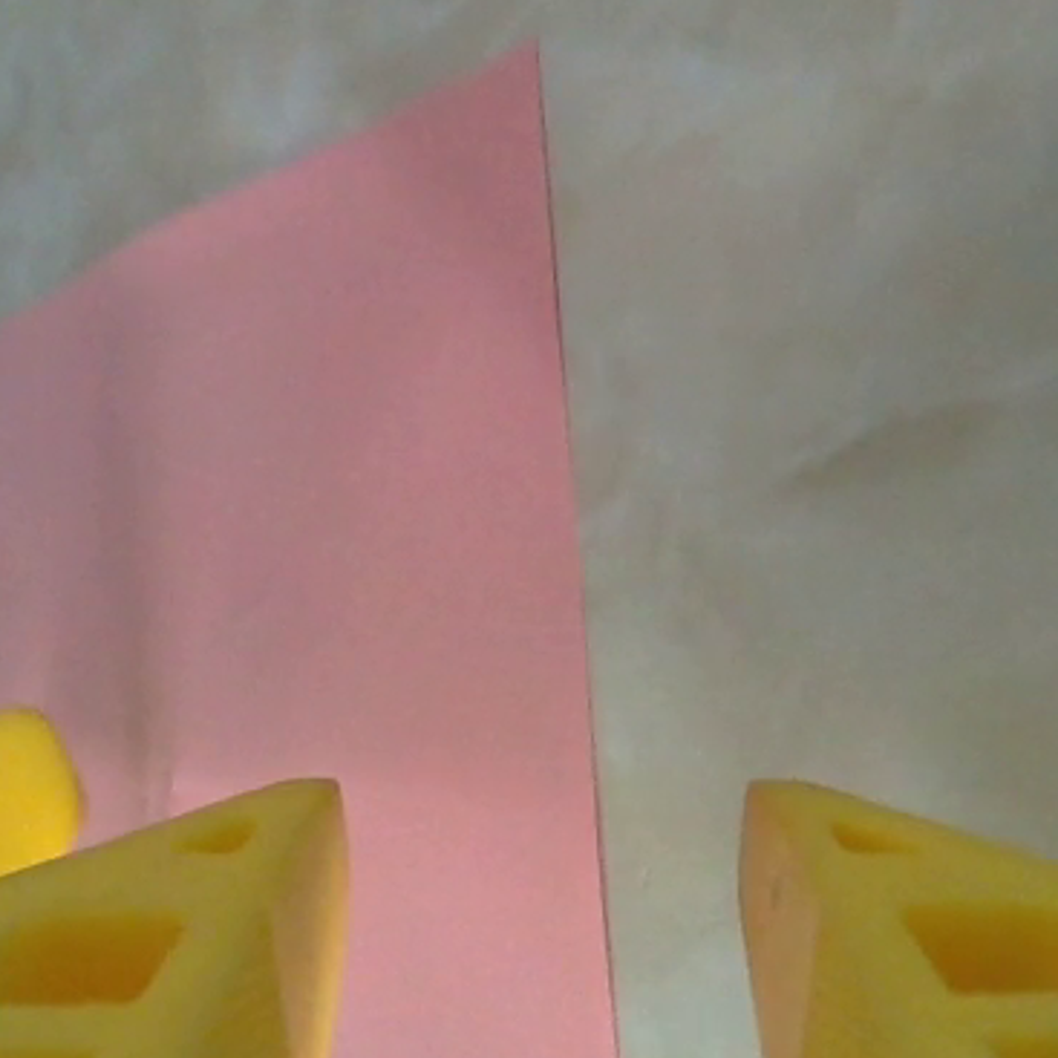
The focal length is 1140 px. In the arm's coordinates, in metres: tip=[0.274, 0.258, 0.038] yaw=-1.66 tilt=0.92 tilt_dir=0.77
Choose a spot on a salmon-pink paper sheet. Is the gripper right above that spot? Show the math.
Salmon-pink paper sheet: at (266, 514)
Going straight down, the gripper lands at: (752, 779)
Gap right in the picture ≈ -0.087 m
Gap up in the picture ≈ 0.027 m
Picture right, in the arm's axes = (cos(yaw), sin(yaw)) = (cos(-1.66), sin(-1.66)) = (-0.089, -0.996)
Picture up, in the arm's axes = (-sin(yaw), cos(yaw)) = (0.996, -0.089)
Move = gap right × picture right + gap up × picture up = -0.087 × (-0.089, -0.996) + 0.027 × (0.996, -0.089) = (0.035, 0.084) m
Target = tip + move = (0.274, 0.258) + (0.035, 0.084) = (0.309, 0.342) m
Distance to move = √(0.035² + 0.084²) = 0.091 m
Lined up (within 0.02 m)? 0.091 ≥ 0.02, so no
